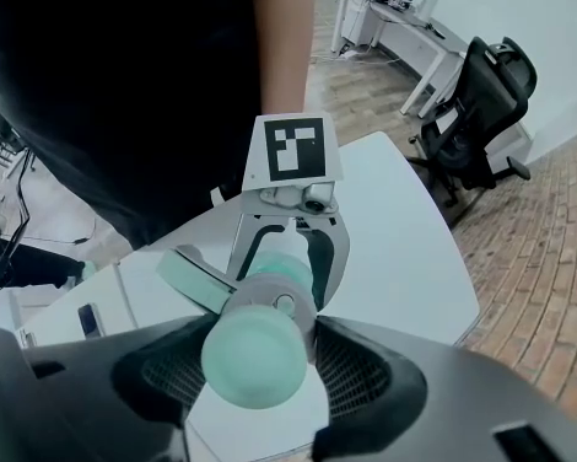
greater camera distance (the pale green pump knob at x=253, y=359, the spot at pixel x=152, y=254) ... the spot at pixel x=152, y=254
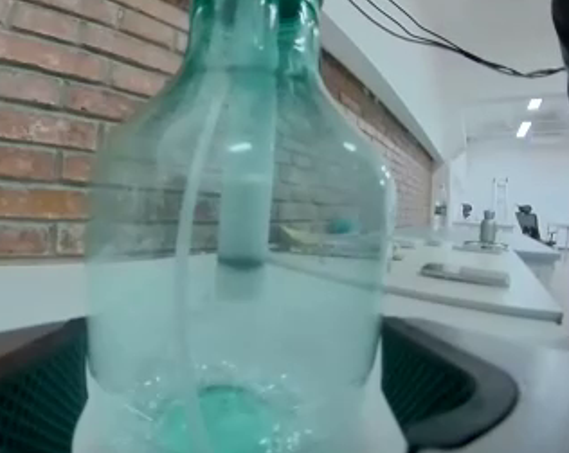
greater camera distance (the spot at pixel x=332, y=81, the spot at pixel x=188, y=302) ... the spot at pixel x=332, y=81
